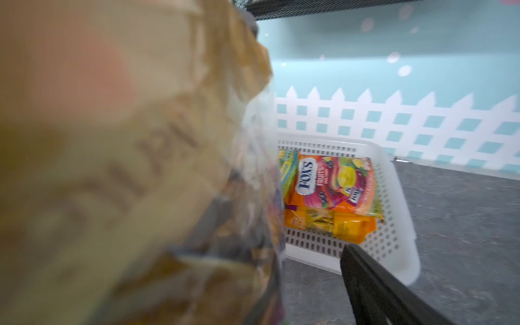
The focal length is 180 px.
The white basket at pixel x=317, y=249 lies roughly 28.8 cm from the fingertips.
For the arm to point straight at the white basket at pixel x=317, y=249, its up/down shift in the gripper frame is 20.5 cm down.
